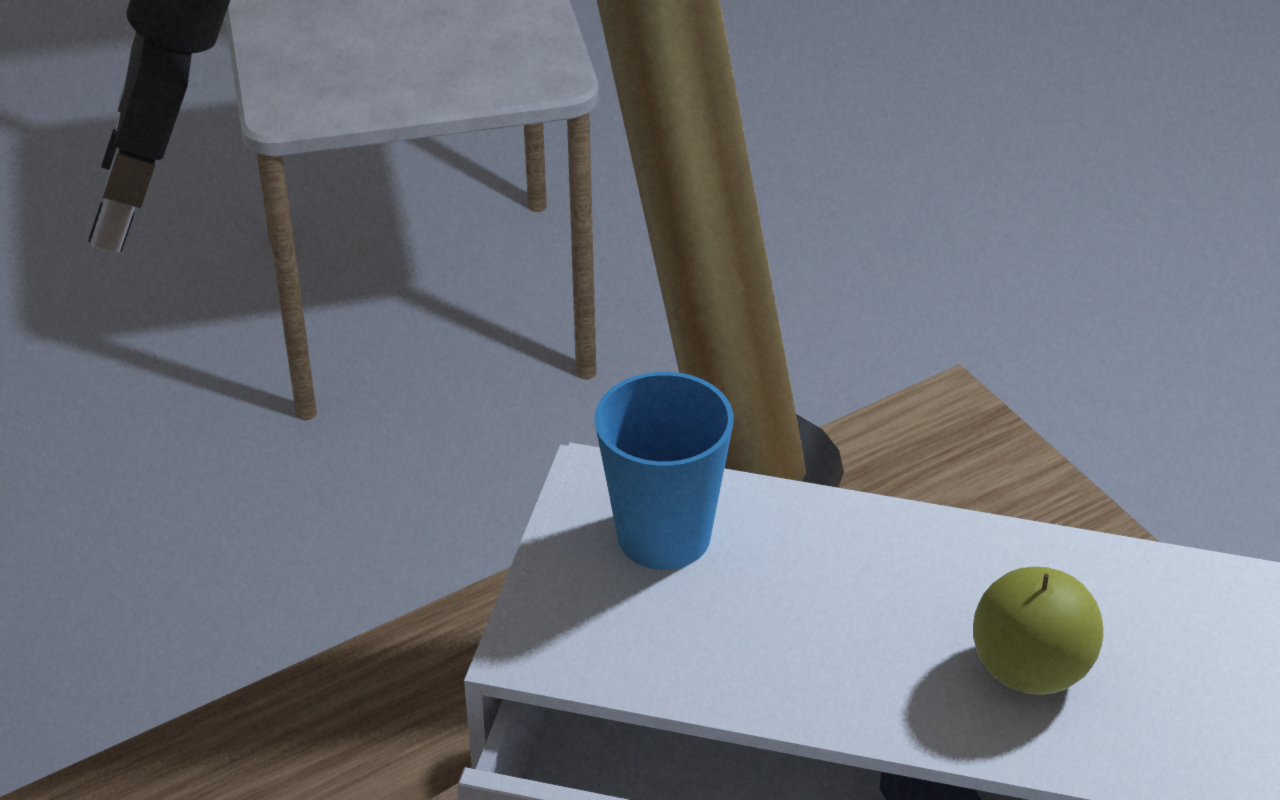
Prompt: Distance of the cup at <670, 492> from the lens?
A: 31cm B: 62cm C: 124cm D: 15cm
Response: C: 124cm

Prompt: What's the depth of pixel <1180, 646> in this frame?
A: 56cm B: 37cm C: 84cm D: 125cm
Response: D: 125cm

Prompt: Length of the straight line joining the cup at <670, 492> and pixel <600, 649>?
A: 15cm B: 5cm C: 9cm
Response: C: 9cm

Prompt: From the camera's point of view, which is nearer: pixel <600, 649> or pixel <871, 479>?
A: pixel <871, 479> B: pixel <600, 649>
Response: B: pixel <600, 649>

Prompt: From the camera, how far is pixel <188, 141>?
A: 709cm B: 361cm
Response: B: 361cm

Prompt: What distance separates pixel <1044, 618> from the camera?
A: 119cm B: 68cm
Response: A: 119cm

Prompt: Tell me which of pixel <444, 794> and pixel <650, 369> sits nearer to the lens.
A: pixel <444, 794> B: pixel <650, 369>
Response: A: pixel <444, 794>

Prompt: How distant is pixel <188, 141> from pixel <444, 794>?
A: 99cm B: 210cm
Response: B: 210cm

